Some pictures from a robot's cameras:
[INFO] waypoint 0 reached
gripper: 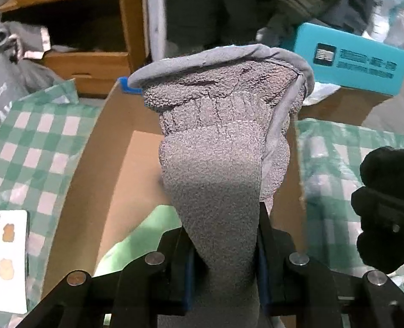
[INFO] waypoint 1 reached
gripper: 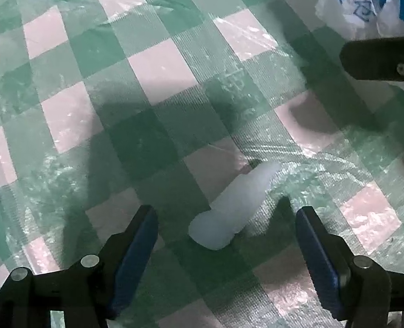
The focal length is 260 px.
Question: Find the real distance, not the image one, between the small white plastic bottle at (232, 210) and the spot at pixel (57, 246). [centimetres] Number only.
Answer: 9.5

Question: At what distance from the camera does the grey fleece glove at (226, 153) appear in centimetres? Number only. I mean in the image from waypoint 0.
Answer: 9.2

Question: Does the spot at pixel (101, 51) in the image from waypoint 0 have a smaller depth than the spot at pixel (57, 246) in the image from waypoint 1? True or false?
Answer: False

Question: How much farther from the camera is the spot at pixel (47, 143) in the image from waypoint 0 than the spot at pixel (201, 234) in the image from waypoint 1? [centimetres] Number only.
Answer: 26.5

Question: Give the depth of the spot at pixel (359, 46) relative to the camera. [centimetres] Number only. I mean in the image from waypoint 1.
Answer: 8.5

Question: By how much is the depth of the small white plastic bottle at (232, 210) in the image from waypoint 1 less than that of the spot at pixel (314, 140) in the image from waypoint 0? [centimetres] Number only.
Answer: 25.1

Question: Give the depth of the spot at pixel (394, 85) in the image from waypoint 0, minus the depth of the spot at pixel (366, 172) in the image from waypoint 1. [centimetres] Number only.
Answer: 39.5

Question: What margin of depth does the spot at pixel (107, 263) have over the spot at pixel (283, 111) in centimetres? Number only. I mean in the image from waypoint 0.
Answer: 17.6

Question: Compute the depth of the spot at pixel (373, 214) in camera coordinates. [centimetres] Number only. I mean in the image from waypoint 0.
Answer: 11.9

